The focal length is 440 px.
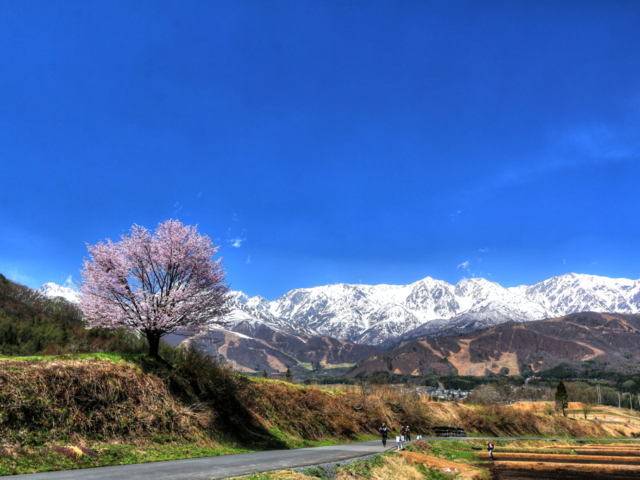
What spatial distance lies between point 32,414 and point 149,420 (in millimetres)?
5739

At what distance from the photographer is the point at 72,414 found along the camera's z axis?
2089 centimetres

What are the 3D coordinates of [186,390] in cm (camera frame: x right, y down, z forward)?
(-847, 960, 2823)

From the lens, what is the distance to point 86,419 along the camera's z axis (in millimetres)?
21268

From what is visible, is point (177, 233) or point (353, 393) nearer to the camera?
point (177, 233)

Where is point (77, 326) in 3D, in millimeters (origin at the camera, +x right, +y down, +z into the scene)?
(-23870, 8572, 44127)

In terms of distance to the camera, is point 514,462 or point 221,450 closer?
point 221,450

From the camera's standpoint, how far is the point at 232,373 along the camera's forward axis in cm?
3635

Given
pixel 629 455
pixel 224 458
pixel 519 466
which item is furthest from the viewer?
pixel 629 455

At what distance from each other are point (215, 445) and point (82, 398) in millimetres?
7819

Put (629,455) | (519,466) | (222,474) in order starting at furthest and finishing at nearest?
(629,455) > (519,466) > (222,474)

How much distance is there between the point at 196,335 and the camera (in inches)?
1182

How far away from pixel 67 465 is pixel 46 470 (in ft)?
2.99

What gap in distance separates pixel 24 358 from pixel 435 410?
52.8m

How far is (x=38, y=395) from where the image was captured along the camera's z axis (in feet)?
67.0

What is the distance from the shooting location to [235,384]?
3385 cm

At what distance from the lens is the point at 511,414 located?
232 ft

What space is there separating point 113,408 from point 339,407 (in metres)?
26.6

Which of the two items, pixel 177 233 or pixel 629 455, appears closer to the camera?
pixel 177 233

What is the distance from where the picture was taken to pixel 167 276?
2993 centimetres

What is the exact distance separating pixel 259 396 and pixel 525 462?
2654 cm

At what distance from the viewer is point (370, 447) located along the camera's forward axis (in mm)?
34381

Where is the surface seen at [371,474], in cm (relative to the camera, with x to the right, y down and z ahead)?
(274, 1247, 2334)
